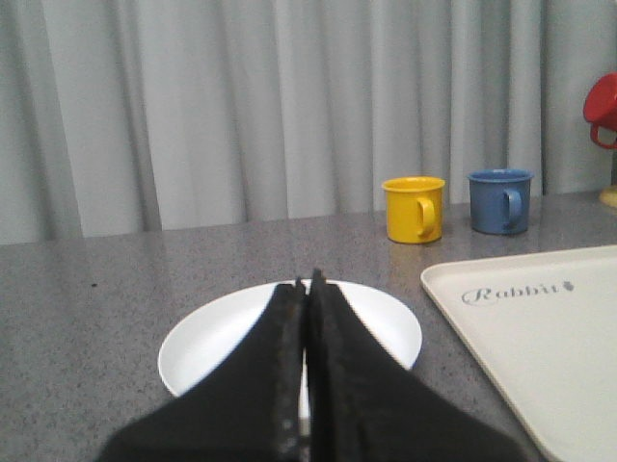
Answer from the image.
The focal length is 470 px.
point (176, 357) z-depth:
34 centimetres
range to point (446, 34):
72 centimetres
point (414, 165) z distance from camera:
75 centimetres
point (292, 305)/point (354, 282) farther from lens:
point (354, 282)
